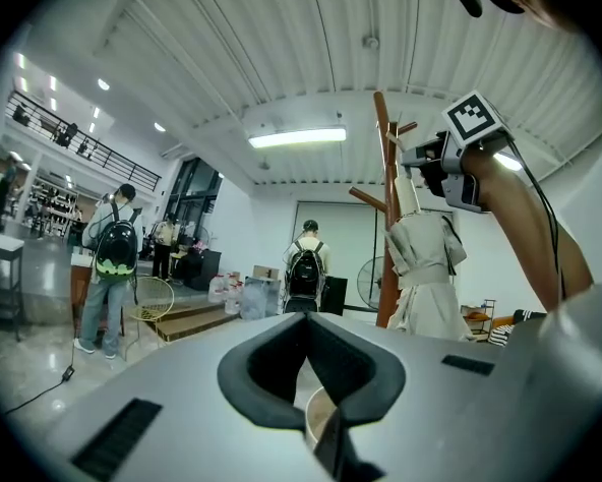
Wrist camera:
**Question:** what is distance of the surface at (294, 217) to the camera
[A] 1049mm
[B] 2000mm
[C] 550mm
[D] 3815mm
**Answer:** [D]

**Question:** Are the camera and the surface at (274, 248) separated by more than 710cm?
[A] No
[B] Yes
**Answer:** [A]

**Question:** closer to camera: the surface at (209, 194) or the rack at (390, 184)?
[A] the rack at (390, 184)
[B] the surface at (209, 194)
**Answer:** [A]

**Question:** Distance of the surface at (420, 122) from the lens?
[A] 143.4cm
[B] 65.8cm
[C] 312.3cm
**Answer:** [A]

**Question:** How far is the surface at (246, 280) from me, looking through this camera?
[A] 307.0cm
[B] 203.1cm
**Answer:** [A]

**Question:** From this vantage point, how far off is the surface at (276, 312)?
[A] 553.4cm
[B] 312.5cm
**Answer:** [B]

